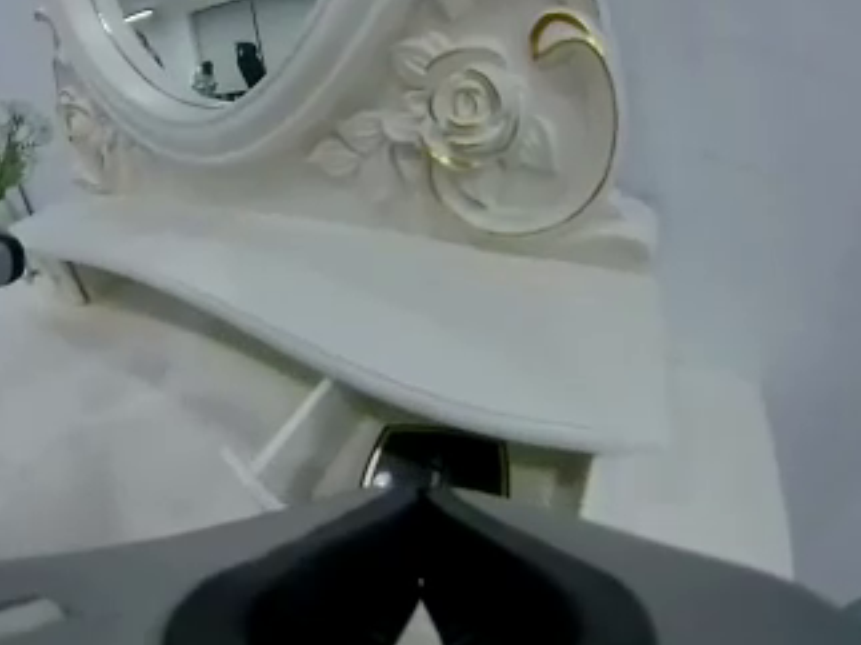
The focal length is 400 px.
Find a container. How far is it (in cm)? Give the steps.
Location: (438, 465)
Edges: (368, 453), (509, 464)
Size in the image = sqrt((509 - 368)^2 + (464 - 453)^2) = 141 px
Actual size ≈ 7.2 cm
Depth = focal length * actual size / size in the image = 400 * 7.2 / 141 = 20.4 cm
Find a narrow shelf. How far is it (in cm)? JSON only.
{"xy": [366, 307], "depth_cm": 23.1}
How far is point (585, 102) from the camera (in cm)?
20.1
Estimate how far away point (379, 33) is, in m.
0.219
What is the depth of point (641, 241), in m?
0.231
